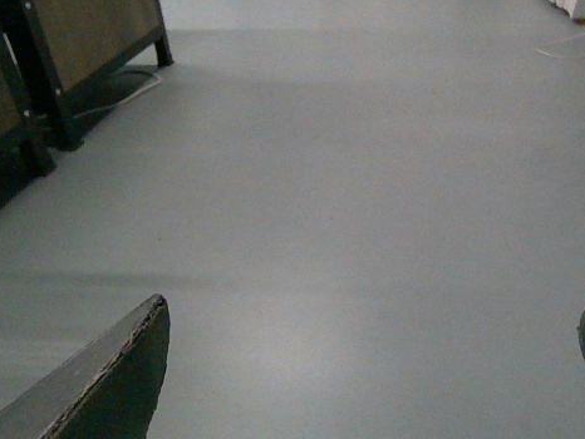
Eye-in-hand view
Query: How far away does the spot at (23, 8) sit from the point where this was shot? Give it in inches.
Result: Close to 43.9 in.
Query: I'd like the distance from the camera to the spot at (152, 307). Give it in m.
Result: It's 0.094 m away.
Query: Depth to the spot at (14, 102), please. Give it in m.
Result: The spot at (14, 102) sits about 1.137 m away.
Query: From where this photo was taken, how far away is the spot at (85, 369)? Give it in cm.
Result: Around 7.9 cm.
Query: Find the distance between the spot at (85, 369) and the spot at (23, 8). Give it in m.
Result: Close to 1.269 m.
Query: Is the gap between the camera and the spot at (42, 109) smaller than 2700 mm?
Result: Yes.
